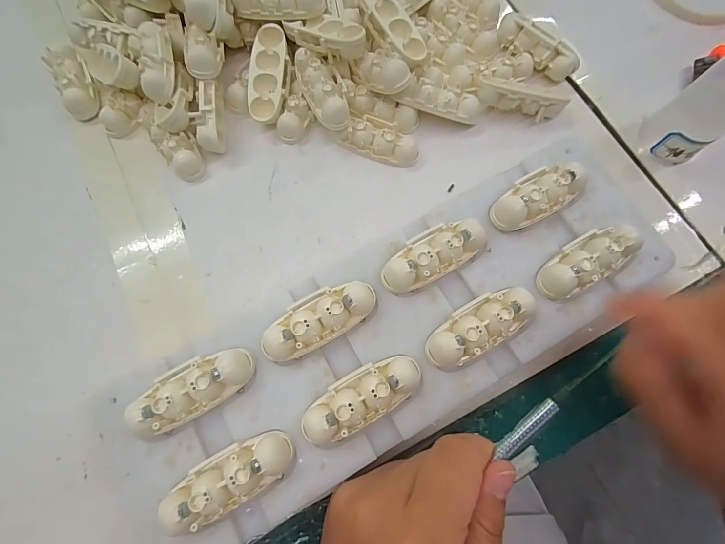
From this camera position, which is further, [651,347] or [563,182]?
[563,182]

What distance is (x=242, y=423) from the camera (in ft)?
0.593

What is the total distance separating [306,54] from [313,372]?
201 mm

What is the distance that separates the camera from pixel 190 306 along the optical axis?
20.9 centimetres

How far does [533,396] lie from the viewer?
20.6 cm

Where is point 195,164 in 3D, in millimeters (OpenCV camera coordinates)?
(-110, -71, 234)

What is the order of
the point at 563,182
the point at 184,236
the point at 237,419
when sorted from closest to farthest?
the point at 237,419
the point at 563,182
the point at 184,236

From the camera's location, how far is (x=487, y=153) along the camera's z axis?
0.250 meters

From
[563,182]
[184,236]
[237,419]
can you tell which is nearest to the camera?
[237,419]

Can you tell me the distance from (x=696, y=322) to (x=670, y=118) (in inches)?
6.92

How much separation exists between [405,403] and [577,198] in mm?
160

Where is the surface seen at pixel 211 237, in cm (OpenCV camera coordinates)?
(-9.8, -2.3, 23.0)

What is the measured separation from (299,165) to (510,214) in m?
0.140

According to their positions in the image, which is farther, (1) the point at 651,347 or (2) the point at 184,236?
(2) the point at 184,236

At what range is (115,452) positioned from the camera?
17.7cm

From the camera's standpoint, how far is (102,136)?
0.246 meters

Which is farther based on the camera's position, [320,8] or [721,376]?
[320,8]

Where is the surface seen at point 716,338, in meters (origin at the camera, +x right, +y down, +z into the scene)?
(0.130, 0.024, 0.130)

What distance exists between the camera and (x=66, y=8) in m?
0.281

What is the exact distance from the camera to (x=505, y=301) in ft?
0.611

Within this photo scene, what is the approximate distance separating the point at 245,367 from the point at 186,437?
0.045m

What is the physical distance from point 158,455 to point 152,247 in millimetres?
121

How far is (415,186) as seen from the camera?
0.242 meters
